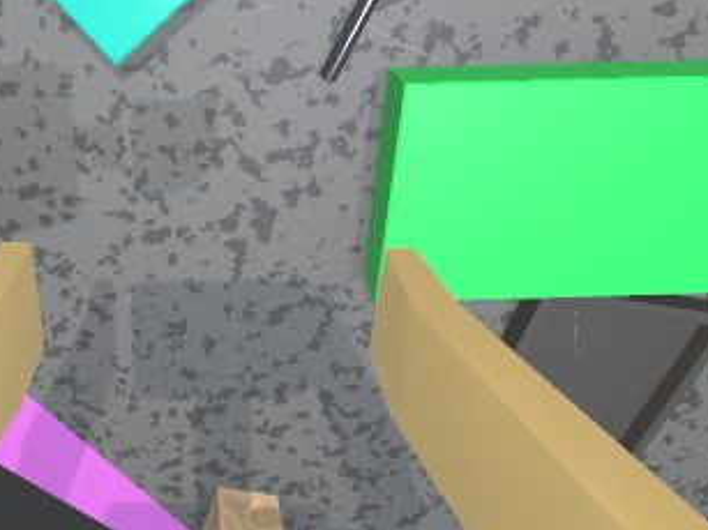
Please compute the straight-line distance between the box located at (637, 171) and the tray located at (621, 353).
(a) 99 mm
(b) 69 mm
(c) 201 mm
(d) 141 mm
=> a
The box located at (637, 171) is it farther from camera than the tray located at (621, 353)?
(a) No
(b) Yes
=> a
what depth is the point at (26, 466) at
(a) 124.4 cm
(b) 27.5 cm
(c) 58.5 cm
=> b
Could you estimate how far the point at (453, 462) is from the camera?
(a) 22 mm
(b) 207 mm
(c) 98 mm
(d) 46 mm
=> c
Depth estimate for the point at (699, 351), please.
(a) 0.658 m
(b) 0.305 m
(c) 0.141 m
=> b
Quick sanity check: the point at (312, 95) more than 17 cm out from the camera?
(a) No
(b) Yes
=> b
